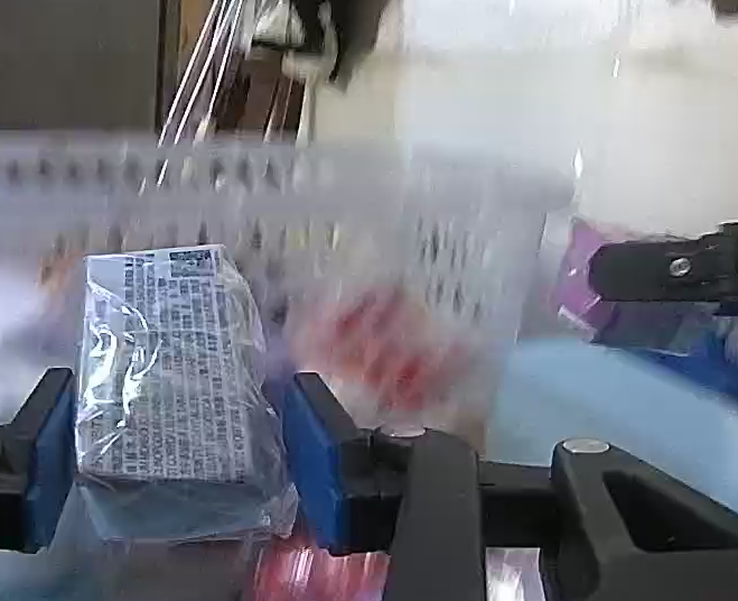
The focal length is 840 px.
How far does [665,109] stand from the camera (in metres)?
0.942

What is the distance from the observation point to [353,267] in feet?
1.052

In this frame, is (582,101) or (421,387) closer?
(421,387)

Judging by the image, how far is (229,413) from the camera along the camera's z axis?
0.444ft

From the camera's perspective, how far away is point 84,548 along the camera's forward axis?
0.840 ft

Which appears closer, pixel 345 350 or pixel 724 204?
pixel 345 350

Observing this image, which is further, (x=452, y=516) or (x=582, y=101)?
(x=582, y=101)

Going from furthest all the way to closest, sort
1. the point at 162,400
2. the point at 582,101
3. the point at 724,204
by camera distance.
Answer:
the point at 582,101
the point at 724,204
the point at 162,400

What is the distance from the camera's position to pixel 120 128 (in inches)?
107.01

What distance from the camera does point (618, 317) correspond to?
274mm

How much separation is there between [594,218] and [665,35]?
25.4 centimetres

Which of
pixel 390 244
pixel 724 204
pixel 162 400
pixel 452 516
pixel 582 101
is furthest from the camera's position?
pixel 582 101

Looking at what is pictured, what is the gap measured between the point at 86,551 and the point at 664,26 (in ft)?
2.961

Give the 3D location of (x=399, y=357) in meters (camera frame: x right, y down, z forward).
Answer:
(0.013, 0.024, 0.351)

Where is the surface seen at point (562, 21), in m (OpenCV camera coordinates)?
(0.278, -0.369, 1.084)

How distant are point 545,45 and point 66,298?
0.982 metres

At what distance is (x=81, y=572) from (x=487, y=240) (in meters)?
0.207

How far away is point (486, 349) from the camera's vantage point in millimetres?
378

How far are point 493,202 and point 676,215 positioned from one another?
0.686 meters

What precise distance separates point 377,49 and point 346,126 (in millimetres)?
184

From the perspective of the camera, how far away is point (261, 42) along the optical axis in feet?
5.174

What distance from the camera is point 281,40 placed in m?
1.548

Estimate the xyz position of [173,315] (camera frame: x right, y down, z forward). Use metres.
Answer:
(-0.035, 0.003, 0.145)
